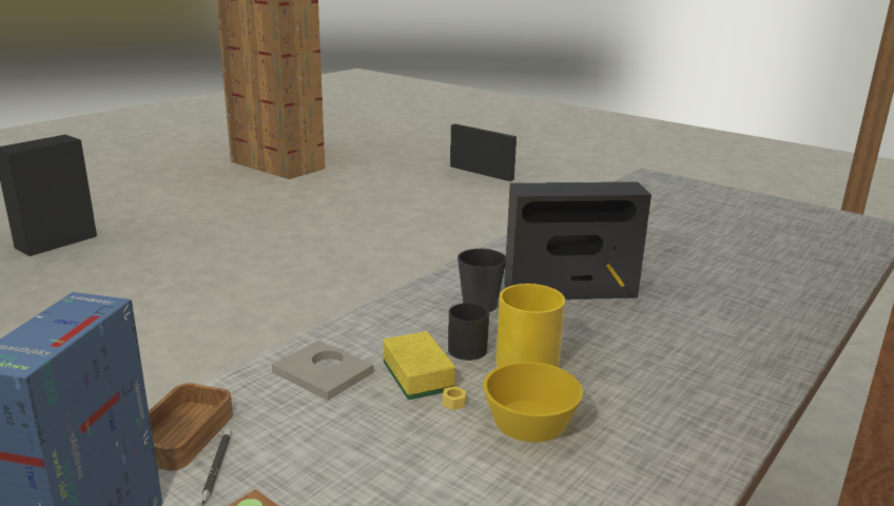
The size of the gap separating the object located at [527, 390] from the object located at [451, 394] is 0.030 m.
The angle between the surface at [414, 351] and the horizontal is 0°.
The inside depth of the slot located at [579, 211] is 0.054 m.
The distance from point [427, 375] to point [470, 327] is 0.100 m.
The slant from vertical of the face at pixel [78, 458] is 0°.
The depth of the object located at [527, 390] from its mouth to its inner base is 0.041 m.
